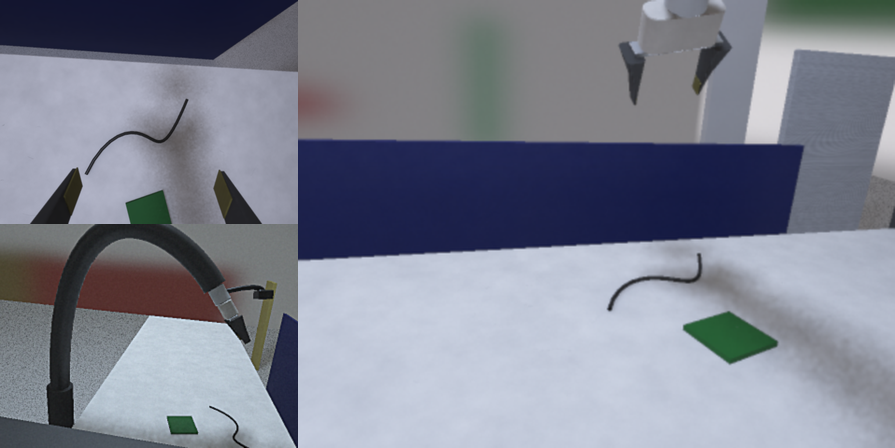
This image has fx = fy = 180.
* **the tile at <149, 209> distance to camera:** 0.369 m
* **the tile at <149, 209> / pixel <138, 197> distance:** 0.031 m
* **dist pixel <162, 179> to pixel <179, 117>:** 0.136 m
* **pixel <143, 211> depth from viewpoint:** 0.366 m
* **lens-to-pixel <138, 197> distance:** 0.375 m
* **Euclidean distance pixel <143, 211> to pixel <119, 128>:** 0.173 m
